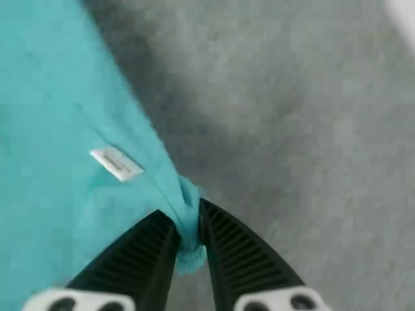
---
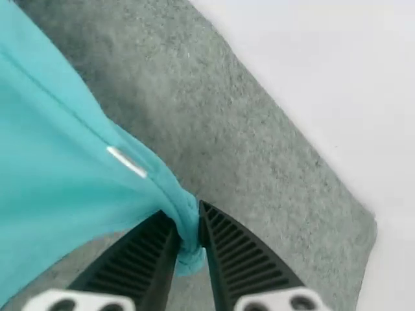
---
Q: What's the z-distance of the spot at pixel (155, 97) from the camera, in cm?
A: 26.2
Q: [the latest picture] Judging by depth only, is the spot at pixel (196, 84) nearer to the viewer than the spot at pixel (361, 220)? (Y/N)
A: Y
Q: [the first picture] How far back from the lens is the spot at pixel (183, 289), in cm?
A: 24.3
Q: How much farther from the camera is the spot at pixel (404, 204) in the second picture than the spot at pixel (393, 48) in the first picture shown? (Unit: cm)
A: 8.9
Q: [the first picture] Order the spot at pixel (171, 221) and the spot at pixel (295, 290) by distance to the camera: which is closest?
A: spot at pixel (295, 290)
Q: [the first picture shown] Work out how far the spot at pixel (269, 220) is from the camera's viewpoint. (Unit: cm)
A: 27.2
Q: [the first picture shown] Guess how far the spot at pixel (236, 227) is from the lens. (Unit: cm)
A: 11.0
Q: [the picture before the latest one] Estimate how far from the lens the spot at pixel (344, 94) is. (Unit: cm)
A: 29.2
